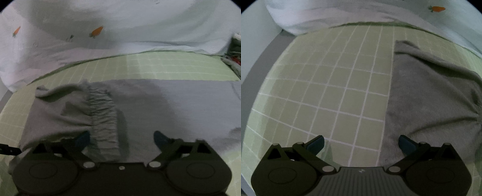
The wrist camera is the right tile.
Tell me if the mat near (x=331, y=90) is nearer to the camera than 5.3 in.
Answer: No
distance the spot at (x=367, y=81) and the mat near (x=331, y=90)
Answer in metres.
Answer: 0.067 m
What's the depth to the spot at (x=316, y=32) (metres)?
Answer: 0.288 m
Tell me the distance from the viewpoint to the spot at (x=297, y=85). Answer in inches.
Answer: 8.2 in
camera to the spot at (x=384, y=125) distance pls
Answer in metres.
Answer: 0.170 m
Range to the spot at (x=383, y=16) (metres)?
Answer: 0.280 m
